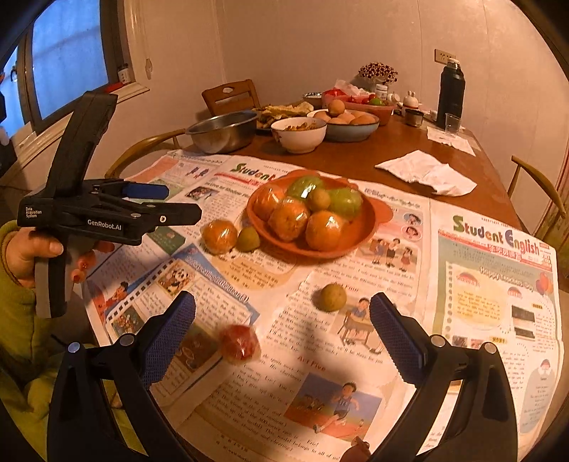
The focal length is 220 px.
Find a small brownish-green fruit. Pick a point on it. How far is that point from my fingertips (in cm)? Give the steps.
Where the fingertips would meet: at (284, 294), depth ≈ 12.9 cm
Small brownish-green fruit: at (248, 241), depth ≈ 22.4 cm
Ahead = object depth − fingertip depth = 22.4 − 12.9 = 9.5 cm
Right of the fingertips ≈ -3.7 cm
Down from the fingertips ≈ -2.9 cm
Total distance = √(ahead² + right² + down²) = √(9.5² + (-3.7)² + (-2.9)²) = 10.6 cm
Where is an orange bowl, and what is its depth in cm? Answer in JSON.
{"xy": [376, 212], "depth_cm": 22.5}
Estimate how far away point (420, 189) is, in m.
0.301
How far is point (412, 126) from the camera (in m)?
0.575
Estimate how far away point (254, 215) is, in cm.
25.4
